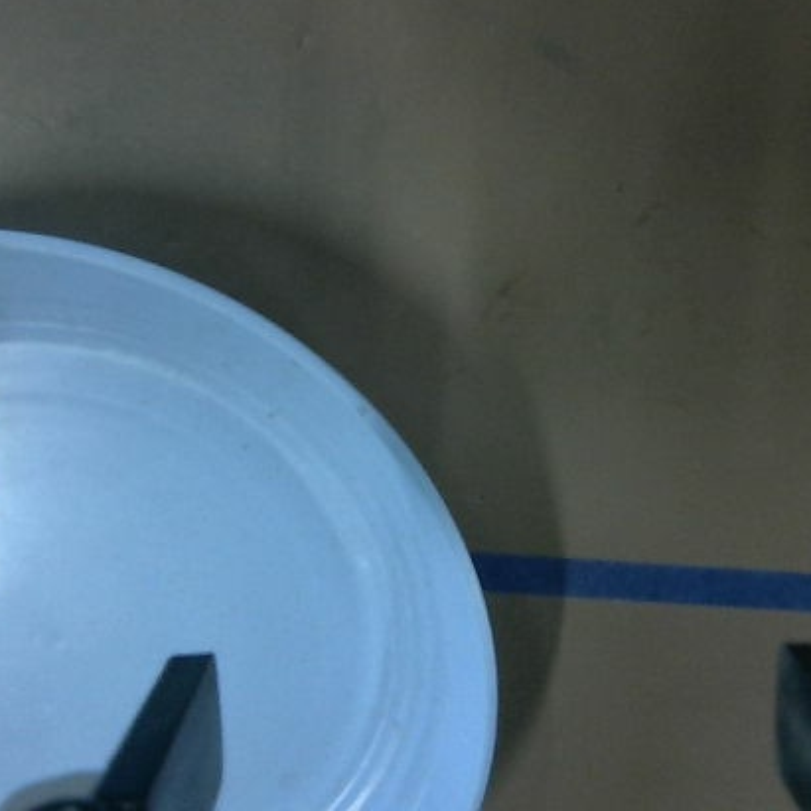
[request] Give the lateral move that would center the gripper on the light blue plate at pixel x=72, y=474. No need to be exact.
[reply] 0.09 m to the left
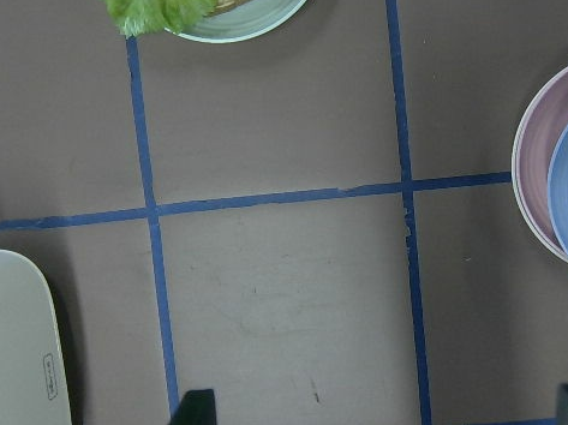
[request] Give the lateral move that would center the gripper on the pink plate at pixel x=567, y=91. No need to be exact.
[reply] 0.19 m to the right
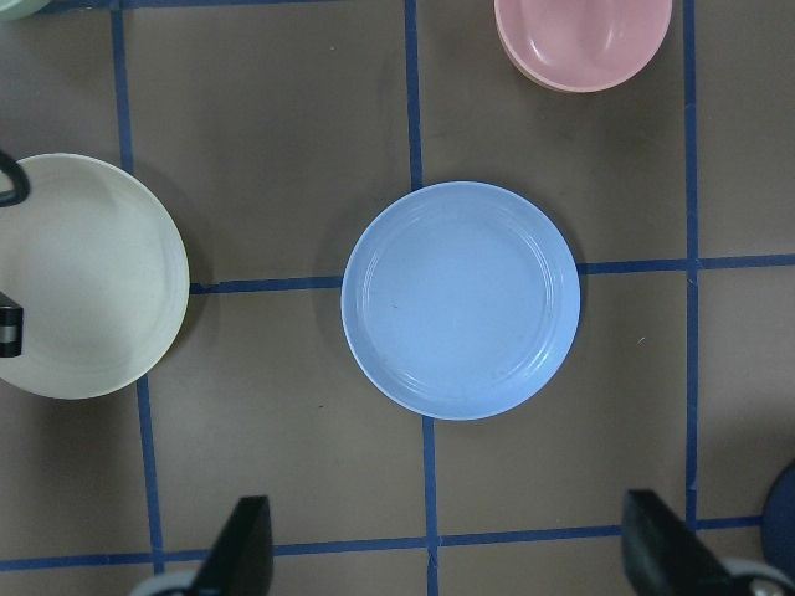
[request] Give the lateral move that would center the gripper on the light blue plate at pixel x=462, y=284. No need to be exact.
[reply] 0.04 m to the right
